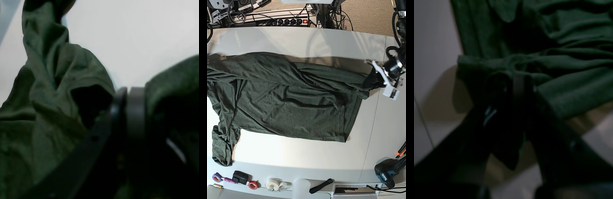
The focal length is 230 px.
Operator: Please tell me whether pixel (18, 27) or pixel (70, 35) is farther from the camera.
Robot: Pixel (18, 27)
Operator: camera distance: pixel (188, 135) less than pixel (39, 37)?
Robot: Yes
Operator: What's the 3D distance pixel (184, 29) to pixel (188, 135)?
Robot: About 10.5cm
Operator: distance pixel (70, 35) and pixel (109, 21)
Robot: About 6.8cm
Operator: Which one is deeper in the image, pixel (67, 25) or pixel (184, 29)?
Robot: Pixel (67, 25)
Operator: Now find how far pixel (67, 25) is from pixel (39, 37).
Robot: About 3.5cm
